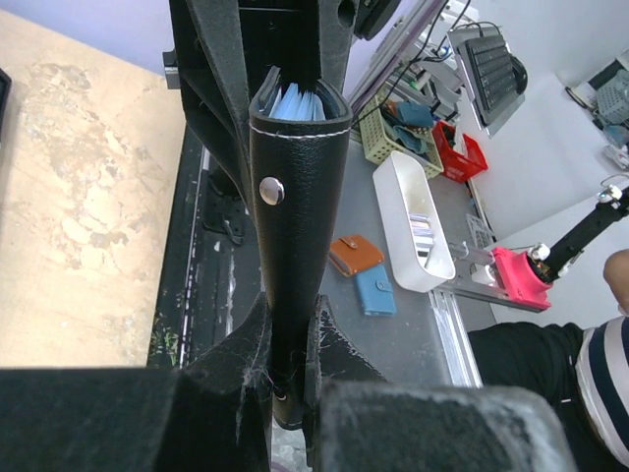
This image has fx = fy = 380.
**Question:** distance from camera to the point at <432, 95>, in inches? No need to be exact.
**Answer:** 55

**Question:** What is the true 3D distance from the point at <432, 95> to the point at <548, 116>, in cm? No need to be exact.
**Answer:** 184

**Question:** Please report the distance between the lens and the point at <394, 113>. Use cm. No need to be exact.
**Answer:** 105

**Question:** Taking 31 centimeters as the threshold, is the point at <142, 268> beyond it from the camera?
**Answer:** yes

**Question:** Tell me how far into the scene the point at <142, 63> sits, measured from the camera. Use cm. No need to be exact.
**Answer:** 76

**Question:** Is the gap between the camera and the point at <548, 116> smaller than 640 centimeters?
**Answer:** yes

